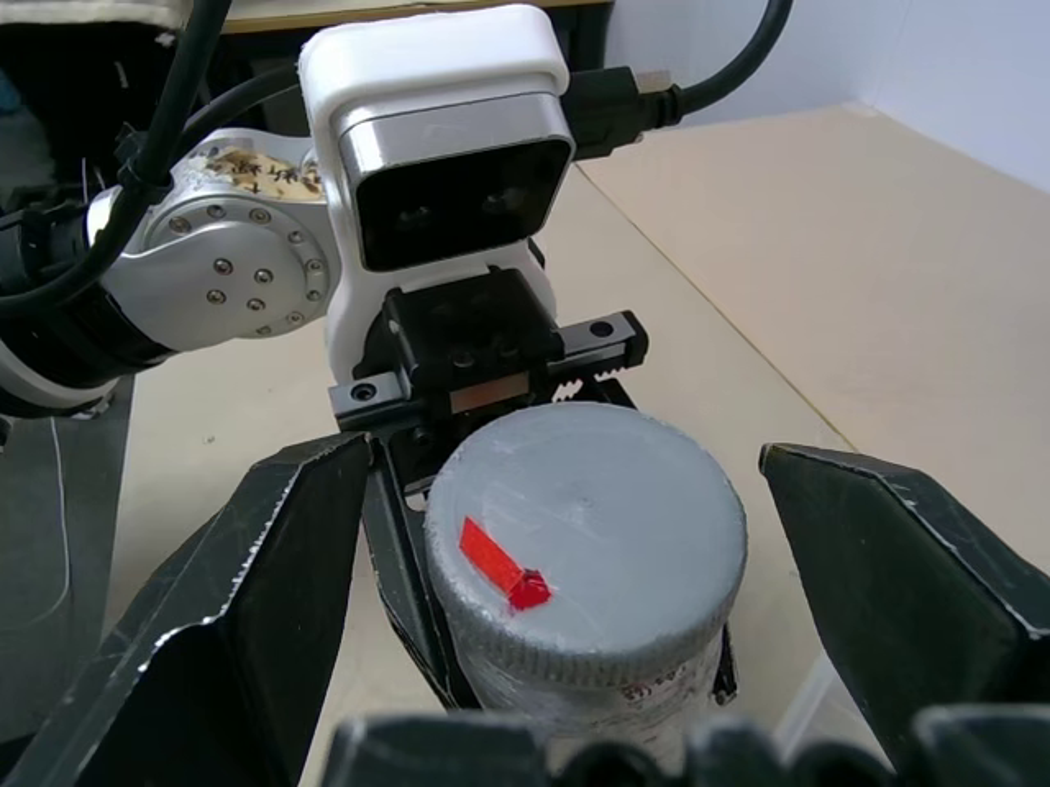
**Question:** Planning a pinch grasp on the grey ribbed lid: how wide is it?
**Answer:** Approx. 1.8 inches

**Question:** From this vantage point, how far off is the grey ribbed lid?
**Answer:** Approx. 3.7 inches

